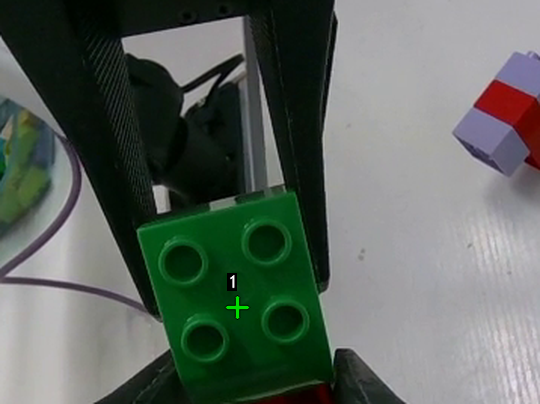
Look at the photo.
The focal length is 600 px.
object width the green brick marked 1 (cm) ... 3.2
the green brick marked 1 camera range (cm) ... 12.2
